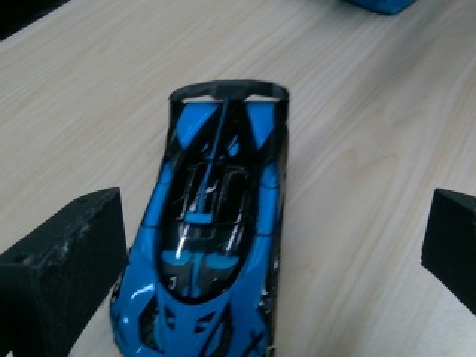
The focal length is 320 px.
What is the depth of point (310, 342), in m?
0.135
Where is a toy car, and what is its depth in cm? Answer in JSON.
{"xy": [194, 293], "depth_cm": 12.9}
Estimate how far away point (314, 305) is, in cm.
14.3
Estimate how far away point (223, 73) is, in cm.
24.3
